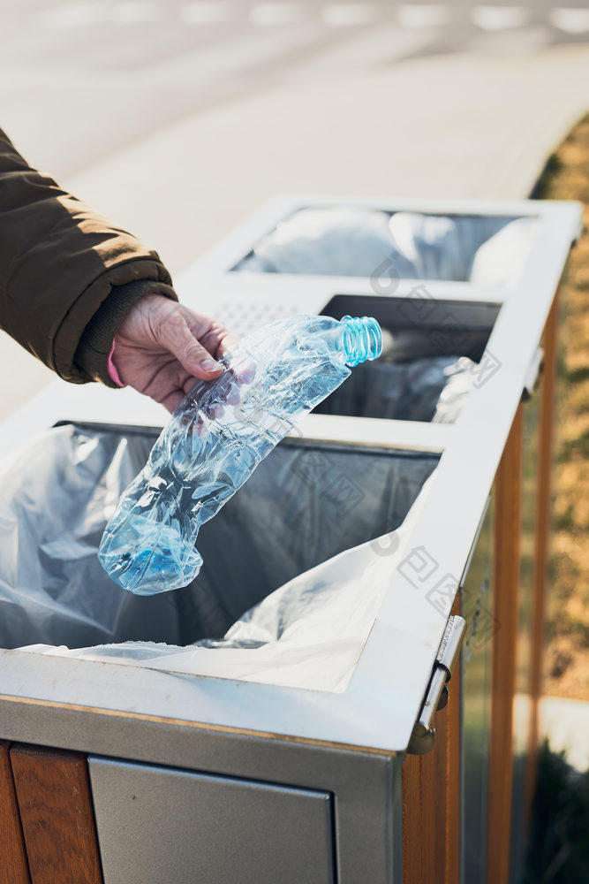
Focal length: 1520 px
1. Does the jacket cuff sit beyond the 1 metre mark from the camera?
yes
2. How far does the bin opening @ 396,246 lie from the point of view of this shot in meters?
1.79
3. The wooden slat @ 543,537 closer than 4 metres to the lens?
yes
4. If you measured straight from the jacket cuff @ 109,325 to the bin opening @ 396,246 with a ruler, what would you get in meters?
0.63
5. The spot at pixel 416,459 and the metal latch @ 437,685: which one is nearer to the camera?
metal latch @ 437,685
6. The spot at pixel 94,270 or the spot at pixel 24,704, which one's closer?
spot at pixel 24,704
